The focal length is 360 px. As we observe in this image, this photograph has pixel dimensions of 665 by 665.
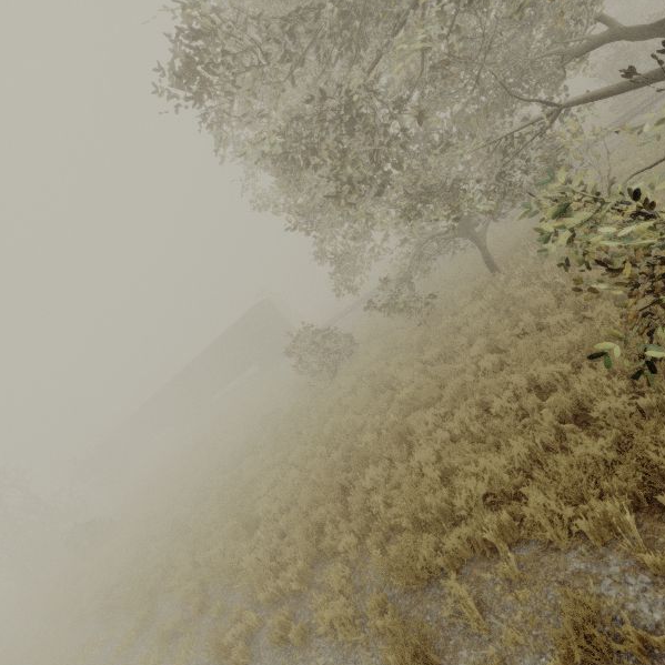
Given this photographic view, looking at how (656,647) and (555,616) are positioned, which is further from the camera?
(555,616)

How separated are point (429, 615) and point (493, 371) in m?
5.26

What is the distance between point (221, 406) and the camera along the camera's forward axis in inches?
1343

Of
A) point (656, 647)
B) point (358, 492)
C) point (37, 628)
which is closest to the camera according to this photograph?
point (656, 647)

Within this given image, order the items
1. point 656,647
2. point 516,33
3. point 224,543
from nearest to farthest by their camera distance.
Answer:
point 656,647 → point 516,33 → point 224,543

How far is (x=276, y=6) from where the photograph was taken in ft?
21.1

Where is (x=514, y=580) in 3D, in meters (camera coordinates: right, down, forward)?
(2.08, 2.83, 4.11)

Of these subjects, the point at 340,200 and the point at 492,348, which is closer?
the point at 340,200

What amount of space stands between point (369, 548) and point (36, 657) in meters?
15.6

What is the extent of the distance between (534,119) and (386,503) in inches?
300

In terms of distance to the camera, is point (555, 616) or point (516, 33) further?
point (516, 33)

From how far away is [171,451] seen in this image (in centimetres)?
3269

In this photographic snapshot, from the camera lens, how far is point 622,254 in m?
3.20

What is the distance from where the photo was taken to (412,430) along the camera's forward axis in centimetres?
851

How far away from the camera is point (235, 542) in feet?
29.4

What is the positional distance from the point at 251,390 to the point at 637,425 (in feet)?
88.6

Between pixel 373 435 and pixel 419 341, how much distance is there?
4.23 meters

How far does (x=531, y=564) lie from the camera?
4151mm

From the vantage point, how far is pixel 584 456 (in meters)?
4.52

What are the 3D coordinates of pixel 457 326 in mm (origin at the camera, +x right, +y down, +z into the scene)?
(3994, -177, 11319)

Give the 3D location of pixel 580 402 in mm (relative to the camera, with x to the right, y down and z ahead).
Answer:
(3918, 1108, 5633)

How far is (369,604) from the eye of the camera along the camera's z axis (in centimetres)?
492
